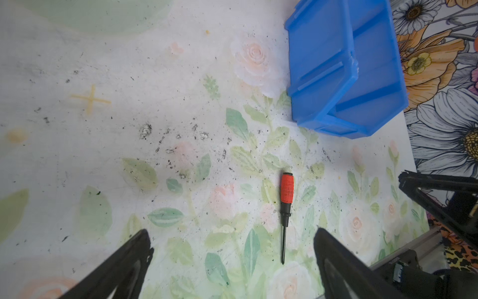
Relative to the gripper, the screwdriver is on the right.
With respect to the gripper tips, the lateral displacement of the blue plastic storage bin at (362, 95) is 25.0 cm right.
The screwdriver lies ahead of the gripper tips, along the gripper axis, by 14.6 cm.
According to the wrist camera, the blue plastic storage bin sits relative to the claw's center line at 2.3 cm up.
The blue plastic storage bin lies ahead of the gripper tips, along the gripper axis, by 26.1 cm.
